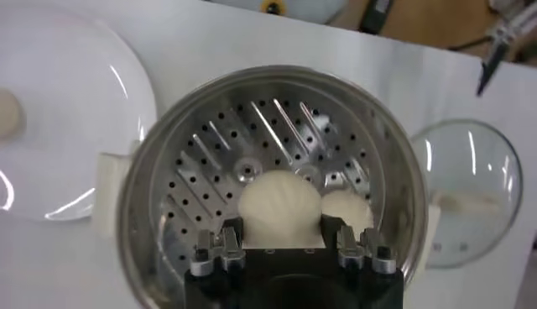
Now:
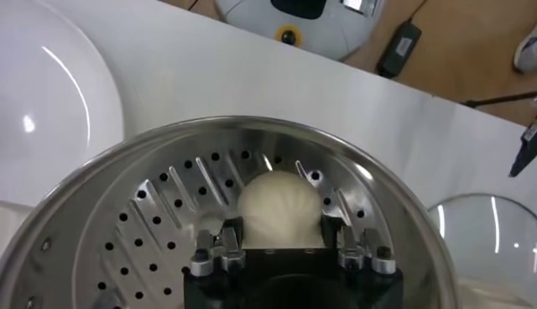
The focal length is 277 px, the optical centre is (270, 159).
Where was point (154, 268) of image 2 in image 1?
[204, 197]
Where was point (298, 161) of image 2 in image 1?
[301, 102]
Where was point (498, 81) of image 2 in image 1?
[478, 24]
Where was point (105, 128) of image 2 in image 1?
[137, 107]
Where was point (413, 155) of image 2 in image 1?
[393, 96]
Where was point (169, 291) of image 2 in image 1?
[217, 214]
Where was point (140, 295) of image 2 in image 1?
[196, 219]
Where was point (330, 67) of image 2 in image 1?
[314, 30]
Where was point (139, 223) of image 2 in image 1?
[188, 165]
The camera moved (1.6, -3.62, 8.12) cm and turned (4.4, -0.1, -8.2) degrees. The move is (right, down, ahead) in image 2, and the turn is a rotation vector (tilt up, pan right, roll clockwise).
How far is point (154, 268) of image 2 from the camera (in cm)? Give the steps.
Same point in image 1: (204, 197)
Lens distortion: small
With the camera's turn undone = (204, 197) rotated by (-4.4, 0.1, 8.2) degrees = (197, 209)
Shift in y = 209 - 268 = -59 px
Pixels from centre = 209 - 159 = 50 px
Depth = (focal length * move down - pixels from centre * move ahead) / shift = (277 * (-3.62) - 50 * 8.12) / (-59) = (-1002.74 - 406) / (-59) = -1408.74 / (-59) = 23.9 cm
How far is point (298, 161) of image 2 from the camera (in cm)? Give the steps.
Same point in image 1: (301, 102)
Lens distortion: small
With the camera's turn undone = (301, 102) rotated by (-4.4, 0.1, 8.2) degrees = (307, 129)
Shift in y = 129 - 161 = -32 px
Pixels from centre = 129 - 159 = -30 px
Depth = (focal length * move down - pixels from centre * move ahead) / shift = (277 * (-3.62) - (-30) * 8.12) / (-32) = (-1002.74 - (-243.6)) / (-32) = -759.14 / (-32) = 23.7 cm
